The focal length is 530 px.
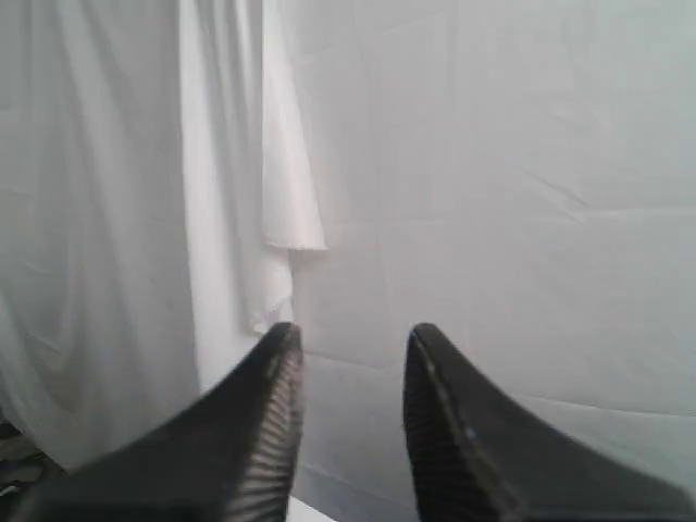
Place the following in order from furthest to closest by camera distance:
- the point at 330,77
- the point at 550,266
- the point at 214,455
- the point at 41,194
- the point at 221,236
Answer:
the point at 41,194, the point at 221,236, the point at 330,77, the point at 550,266, the point at 214,455

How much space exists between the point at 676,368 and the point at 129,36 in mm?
1070

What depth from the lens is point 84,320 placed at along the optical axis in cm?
152.9

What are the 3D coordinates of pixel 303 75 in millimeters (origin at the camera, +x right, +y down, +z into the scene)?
(-68, -262, 857)

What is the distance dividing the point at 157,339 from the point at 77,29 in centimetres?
71.7

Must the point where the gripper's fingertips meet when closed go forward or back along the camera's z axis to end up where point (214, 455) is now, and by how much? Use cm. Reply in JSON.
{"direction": "back", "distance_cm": 5.5}

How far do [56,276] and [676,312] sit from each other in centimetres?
155.0

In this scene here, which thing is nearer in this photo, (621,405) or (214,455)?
(214,455)

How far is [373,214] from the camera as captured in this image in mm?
839

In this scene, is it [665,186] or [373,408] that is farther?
[373,408]

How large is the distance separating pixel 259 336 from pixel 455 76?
2.017 ft

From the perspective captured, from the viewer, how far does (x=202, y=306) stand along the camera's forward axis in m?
1.009

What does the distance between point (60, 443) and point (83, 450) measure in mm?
170

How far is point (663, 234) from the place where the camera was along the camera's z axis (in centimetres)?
60.1

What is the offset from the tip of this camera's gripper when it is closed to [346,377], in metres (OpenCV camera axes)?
(-0.002, 0.214, 0.841)

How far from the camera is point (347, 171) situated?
84.9 centimetres

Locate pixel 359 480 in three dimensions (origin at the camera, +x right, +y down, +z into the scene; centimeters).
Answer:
(2.4, 44.4, 99.5)

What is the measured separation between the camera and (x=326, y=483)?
1.058m

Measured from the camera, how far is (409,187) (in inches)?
30.99

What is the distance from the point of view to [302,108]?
87.6 centimetres

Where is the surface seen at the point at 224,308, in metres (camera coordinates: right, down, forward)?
(-0.231, 0.130, 1.016)

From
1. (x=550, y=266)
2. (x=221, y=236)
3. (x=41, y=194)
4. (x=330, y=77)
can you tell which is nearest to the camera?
(x=550, y=266)

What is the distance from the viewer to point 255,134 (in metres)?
0.869

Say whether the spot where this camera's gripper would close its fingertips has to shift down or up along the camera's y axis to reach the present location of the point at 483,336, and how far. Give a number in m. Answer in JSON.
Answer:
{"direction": "down", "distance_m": 0.106}

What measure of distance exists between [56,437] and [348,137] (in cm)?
172.9

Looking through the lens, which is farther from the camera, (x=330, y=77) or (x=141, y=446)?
(x=330, y=77)

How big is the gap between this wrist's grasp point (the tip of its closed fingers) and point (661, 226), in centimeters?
59.5
